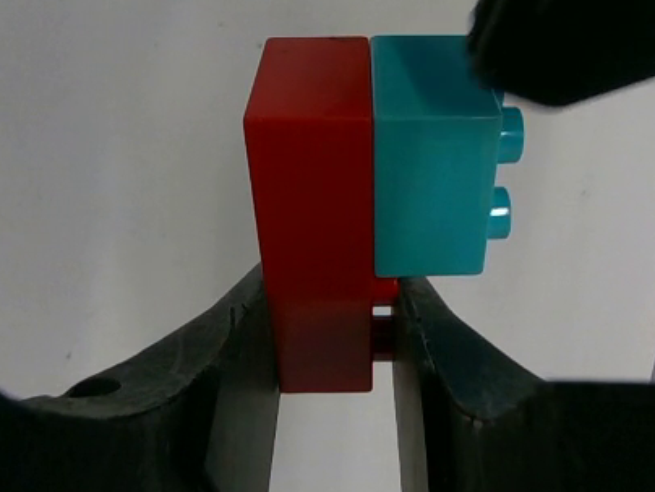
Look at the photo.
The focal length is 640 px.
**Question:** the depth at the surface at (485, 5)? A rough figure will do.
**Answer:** 3 in

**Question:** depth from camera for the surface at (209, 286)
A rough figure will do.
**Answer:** 14 in

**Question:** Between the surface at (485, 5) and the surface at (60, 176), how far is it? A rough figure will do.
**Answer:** 11 in

